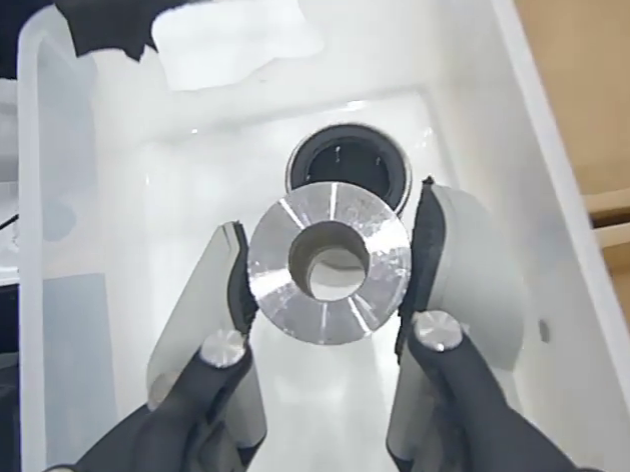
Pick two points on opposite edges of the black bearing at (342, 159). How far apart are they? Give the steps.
True size ≈ 4.8 cm
Edges: (297, 149), (409, 175)
Size in the image = sqrt((409 - 297)^2 + (175 - 149)^2) = 115 px
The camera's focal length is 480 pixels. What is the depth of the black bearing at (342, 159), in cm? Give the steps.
Distance from the camera = focal length * true size / size in the image = 480 * 4.8 / 115 = 20.0 cm
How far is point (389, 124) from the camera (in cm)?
27.9
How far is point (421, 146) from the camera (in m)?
0.274
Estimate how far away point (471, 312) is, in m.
0.100
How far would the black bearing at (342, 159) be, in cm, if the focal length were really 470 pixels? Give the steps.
Distance from the camera = focal length * true size / size in the image = 470 * 4.8 / 115 = 19.6 cm
